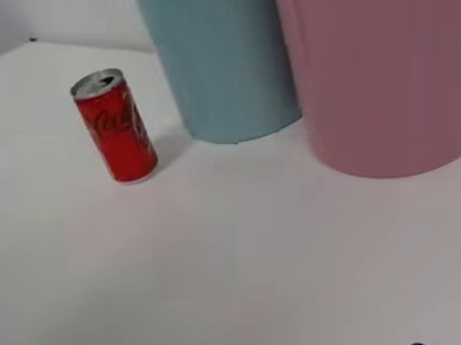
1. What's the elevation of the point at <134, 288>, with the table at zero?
It's 0.0 cm up.
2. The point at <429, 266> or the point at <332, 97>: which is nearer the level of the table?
The point at <429, 266> is lower.
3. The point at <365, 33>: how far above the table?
Its height is 12.4 cm.
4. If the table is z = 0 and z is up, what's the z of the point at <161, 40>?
It's 11.3 cm up.
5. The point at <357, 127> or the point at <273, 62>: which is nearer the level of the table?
The point at <357, 127> is lower.
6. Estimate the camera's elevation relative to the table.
It's 27.8 cm up.
